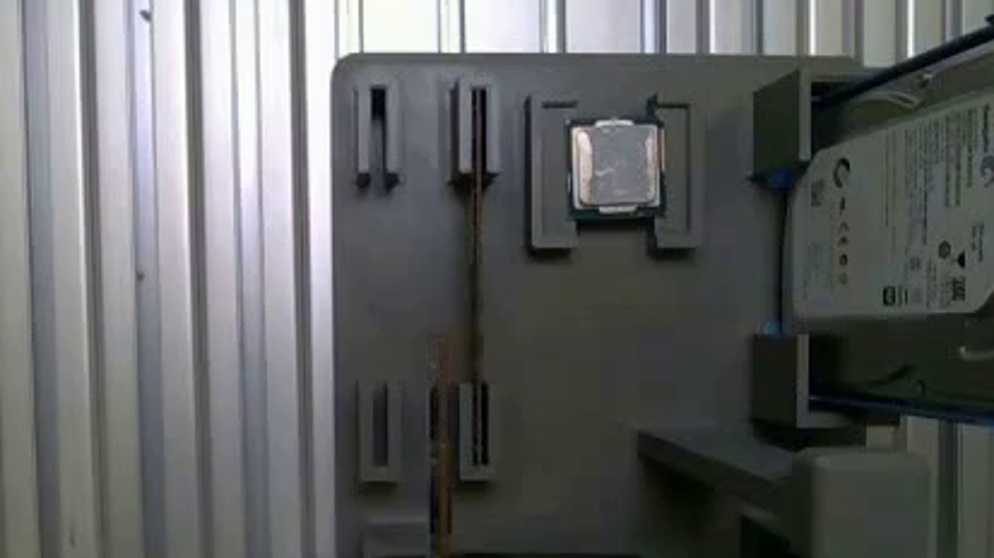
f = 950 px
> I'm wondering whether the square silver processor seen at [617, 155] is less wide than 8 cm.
yep
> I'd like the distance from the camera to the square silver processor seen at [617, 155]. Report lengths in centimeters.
34.6
